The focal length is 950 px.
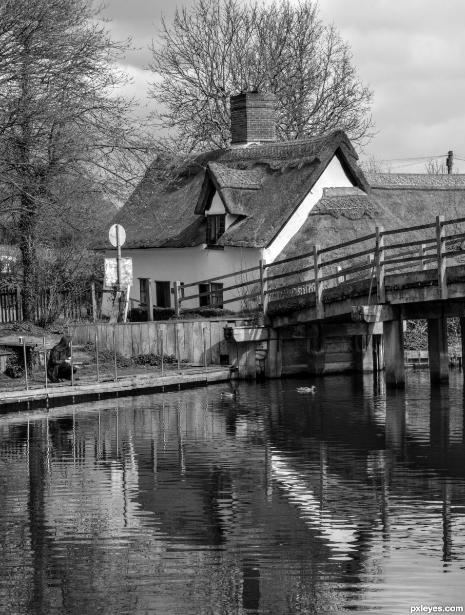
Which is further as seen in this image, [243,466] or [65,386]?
[65,386]

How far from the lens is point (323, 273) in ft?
93.0

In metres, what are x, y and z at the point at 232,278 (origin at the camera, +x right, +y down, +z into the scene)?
(0.01, -0.94, 30.69)

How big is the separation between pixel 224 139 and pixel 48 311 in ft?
58.7

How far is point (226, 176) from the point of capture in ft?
105

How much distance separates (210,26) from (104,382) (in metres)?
27.1

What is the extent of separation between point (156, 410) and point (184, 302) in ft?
40.9

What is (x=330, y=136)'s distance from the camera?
31250mm

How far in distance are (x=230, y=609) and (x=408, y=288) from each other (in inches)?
553

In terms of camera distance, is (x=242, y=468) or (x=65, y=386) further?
(x=65, y=386)

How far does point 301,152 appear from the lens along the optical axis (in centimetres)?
3209

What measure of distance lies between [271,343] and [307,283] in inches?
114

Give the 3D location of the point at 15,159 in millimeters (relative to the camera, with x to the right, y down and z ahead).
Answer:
(-5176, -3532, 22734)

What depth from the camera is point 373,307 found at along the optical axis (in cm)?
2206

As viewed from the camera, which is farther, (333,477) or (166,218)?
(166,218)

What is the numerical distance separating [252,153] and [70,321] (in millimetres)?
9029

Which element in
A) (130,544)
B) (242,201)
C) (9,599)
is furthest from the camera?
(242,201)

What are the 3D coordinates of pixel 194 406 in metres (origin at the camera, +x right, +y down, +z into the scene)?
(-0.86, 2.21, 21.41)

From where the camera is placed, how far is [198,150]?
44.4 m

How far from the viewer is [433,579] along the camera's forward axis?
9.04 meters

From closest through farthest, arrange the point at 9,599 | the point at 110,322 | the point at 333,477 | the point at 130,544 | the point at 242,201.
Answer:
the point at 9,599, the point at 130,544, the point at 333,477, the point at 110,322, the point at 242,201

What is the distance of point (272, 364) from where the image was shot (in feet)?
86.7

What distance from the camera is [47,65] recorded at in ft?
70.6
